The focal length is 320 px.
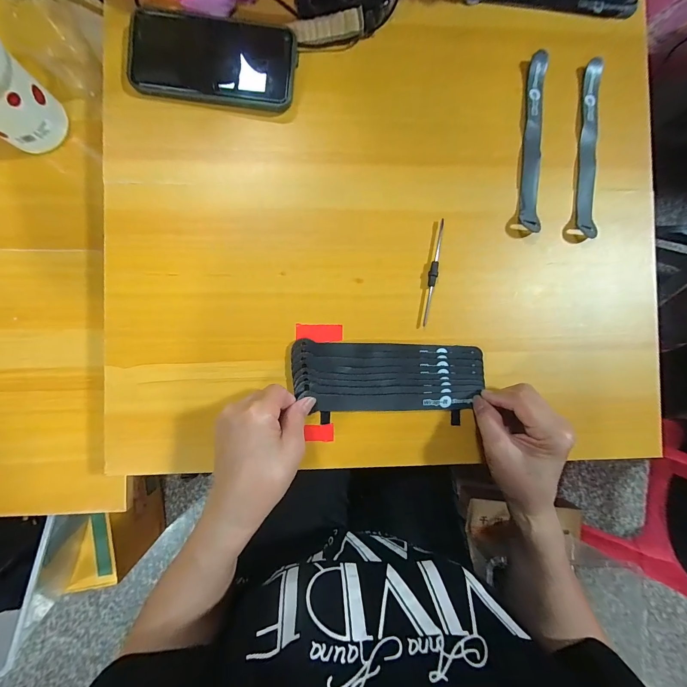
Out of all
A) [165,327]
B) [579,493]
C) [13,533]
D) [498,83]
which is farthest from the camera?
[579,493]

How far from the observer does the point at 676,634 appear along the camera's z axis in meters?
0.977

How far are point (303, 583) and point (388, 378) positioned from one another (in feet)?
0.635

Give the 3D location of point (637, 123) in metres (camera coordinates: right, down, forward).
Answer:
(0.338, -0.253, 0.368)

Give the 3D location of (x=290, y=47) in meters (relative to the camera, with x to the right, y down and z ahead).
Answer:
(-0.053, -0.300, 0.325)

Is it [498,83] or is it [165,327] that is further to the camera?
[498,83]

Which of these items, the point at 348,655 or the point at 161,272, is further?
the point at 161,272

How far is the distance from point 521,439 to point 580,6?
1.585 feet

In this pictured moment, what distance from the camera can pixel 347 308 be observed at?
0.336 m

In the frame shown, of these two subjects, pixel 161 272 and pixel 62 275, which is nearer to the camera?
pixel 161 272

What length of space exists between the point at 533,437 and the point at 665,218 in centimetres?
112.9

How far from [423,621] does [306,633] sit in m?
0.087

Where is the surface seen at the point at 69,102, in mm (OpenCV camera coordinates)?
(-323, -284, 378)

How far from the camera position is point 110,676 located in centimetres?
25.7

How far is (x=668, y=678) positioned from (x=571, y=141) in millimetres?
1553

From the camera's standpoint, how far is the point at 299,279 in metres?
0.333

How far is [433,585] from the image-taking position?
26.8cm

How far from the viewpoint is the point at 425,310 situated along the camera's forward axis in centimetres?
33.9

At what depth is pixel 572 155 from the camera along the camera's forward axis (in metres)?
0.356

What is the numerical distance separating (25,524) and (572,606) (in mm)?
750

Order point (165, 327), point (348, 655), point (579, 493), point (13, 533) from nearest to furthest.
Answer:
point (348, 655) < point (165, 327) < point (13, 533) < point (579, 493)

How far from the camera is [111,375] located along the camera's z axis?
1.064ft

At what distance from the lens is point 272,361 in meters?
0.332
